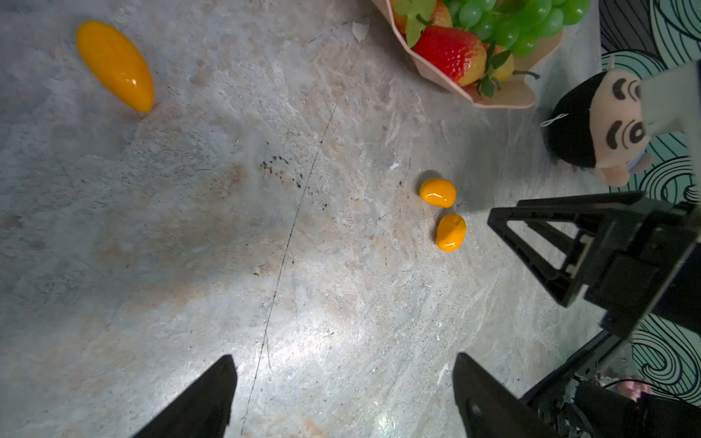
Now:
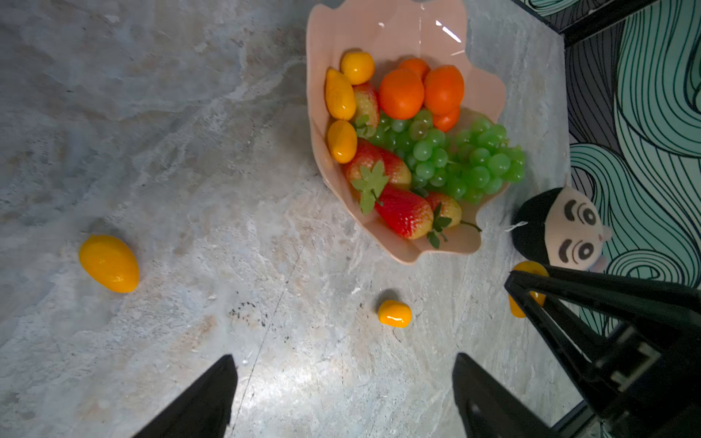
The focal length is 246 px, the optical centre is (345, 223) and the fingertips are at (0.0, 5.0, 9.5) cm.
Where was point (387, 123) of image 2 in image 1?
out of view
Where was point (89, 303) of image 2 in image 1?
[97, 123]
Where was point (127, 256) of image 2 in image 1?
[135, 52]
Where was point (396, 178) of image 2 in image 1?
[438, 19]
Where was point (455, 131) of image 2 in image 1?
out of view
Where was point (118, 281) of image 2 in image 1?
[130, 83]
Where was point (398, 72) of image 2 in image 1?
out of view
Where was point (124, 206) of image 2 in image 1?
[127, 12]
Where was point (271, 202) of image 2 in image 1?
[297, 44]
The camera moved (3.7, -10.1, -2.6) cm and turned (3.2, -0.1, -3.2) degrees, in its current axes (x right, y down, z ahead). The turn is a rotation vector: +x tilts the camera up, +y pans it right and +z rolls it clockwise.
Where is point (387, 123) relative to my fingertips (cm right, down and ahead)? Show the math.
Same point in image 1: out of view, so can't triangulate
Depth by eye ≈ 25.8 cm
Right of the camera ≈ 4.4 cm
Down from the camera ≈ -9.8 cm
From the fingertips = (right, down, depth) - fingertips = (4.4, -9.8, 25.8) - (0.0, 5.0, 9.5) = (4.4, -14.8, 16.3) cm
Between the fingers? no
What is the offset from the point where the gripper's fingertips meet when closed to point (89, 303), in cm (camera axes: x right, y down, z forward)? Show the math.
Same point in image 1: (97, 123)
Lens distortion: small
Without the rotation = (97, 123) rotated by (-3.2, 0.1, 3.2) degrees = (109, 126)
Shift in y = 126 - 303 = -177 px
Pixels from centre = 126 - 223 = -97 px
Depth = (focal length × move down - pixels from centre × move ahead) / shift = (246 × (-10.1) - (-97) × (-2.6)) / (-177) = (-2484.6 - 252.2) / (-177) = -2736.8 / (-177) = 15.5 cm
Right of the camera ≈ -16.2 cm
Down from the camera ≈ 4.7 cm
From the fingertips = (right, down, depth) - fingertips = (-16.2, 4.7, 15.5) - (0.0, 5.0, 9.5) = (-16.2, -0.3, 6.0) cm
Between the fingers? no
